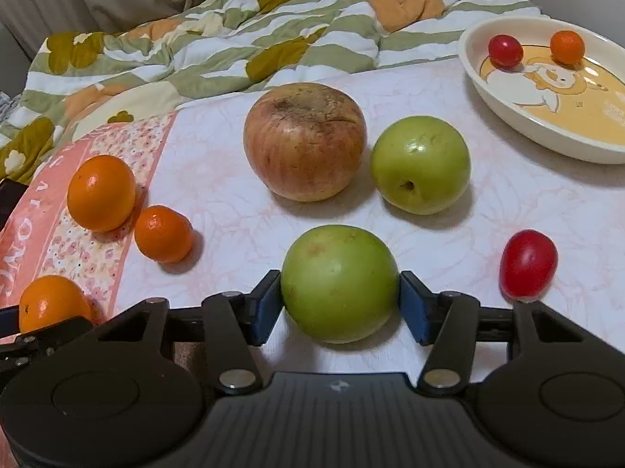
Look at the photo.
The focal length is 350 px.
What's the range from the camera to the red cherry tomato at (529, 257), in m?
Approx. 0.143m
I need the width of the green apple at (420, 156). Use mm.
Approx. 52mm
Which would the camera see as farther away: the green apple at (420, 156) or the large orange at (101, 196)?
The large orange
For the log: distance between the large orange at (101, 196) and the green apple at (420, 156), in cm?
Approx. 20.7cm
